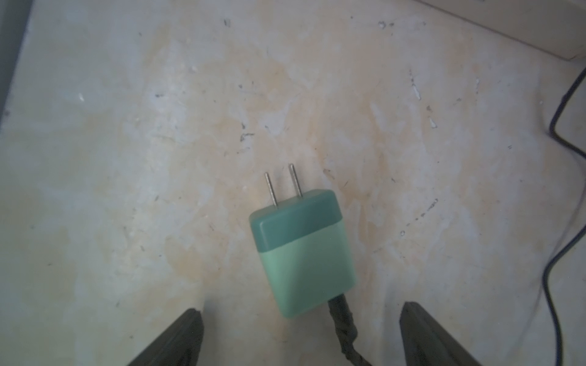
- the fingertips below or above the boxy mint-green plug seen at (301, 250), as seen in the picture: below
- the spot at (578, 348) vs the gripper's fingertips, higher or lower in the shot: lower
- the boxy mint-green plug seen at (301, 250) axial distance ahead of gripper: 0.5 centimeters
